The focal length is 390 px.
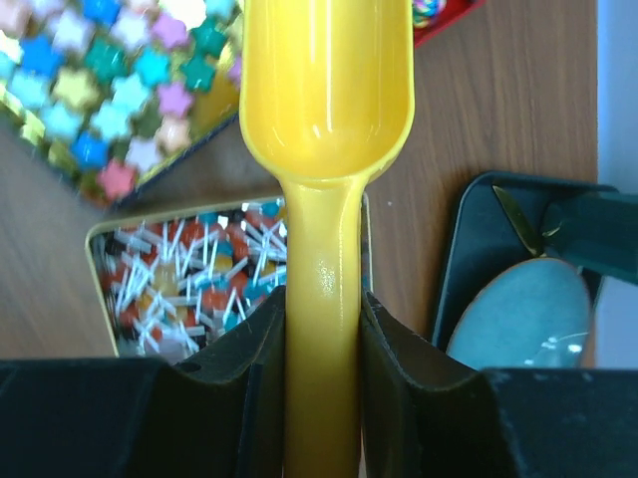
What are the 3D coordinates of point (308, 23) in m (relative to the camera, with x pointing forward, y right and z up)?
(0.135, -0.006, 0.077)

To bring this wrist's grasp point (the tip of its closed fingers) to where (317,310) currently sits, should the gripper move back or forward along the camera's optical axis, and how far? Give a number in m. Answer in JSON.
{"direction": "back", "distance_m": 0.043}

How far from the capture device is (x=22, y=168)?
25.2 cm

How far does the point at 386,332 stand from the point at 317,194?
3.9 centimetres

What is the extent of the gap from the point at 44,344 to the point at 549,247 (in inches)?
19.04

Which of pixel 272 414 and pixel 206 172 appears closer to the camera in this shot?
pixel 272 414

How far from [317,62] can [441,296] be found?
0.955 ft

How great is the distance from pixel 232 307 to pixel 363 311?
0.21m

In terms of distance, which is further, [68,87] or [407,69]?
[68,87]

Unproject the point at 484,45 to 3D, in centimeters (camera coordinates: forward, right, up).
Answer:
(35.2, 14.3, 18.2)

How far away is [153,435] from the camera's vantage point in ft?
0.12

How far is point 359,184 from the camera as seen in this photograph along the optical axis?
106 mm

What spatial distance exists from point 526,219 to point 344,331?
1.255 feet

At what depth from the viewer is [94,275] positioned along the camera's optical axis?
24.3 cm

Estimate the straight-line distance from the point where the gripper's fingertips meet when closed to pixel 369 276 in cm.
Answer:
21.3

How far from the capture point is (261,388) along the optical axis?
0.07 metres

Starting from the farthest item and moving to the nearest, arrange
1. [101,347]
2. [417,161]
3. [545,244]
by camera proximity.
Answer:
[545,244] → [417,161] → [101,347]

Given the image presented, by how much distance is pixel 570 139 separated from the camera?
16.53 inches

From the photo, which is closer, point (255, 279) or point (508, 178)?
point (255, 279)

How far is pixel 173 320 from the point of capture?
294mm

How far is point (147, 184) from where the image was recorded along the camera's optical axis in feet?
0.89

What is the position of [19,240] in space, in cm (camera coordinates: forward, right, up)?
(26.2, -20.8, 0.3)

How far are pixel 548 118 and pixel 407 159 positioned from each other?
17.3cm

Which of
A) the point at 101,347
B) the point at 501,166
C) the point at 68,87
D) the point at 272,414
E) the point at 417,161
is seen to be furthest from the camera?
the point at 501,166

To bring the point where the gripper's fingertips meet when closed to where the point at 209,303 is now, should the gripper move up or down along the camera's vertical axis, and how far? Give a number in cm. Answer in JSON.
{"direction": "down", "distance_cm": 2.7}

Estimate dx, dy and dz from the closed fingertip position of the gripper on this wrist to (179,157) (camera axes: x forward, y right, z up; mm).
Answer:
(122, -101, 79)

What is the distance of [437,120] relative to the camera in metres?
0.35
